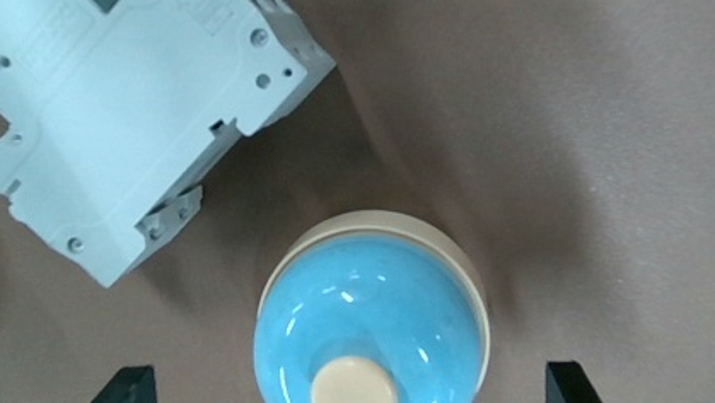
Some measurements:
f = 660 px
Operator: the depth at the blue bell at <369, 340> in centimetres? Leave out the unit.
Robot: 15.0
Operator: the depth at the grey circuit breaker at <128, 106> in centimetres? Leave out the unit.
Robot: 14.8
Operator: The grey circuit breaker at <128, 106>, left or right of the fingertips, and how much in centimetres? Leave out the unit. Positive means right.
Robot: -4.9
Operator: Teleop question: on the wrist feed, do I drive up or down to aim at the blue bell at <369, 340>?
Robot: up
